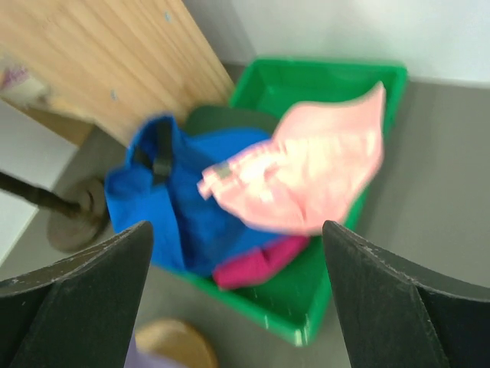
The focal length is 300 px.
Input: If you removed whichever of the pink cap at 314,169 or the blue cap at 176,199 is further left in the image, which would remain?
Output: the pink cap
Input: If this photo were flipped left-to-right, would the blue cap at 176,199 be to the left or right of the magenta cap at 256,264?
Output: right
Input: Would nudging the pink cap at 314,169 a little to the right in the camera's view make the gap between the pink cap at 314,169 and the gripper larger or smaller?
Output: larger
